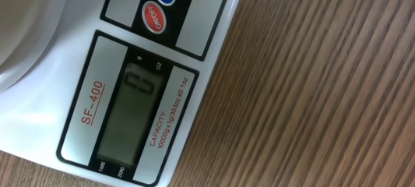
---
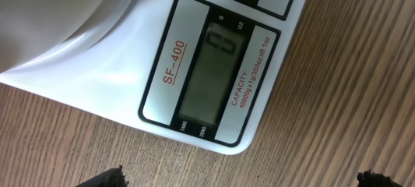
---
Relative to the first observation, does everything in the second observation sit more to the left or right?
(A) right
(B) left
A

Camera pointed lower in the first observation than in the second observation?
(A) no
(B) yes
A

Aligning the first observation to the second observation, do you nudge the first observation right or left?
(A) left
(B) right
B

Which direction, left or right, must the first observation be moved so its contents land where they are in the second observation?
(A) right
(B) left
A

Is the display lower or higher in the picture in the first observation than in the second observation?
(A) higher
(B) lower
B

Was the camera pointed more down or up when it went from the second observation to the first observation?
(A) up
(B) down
A

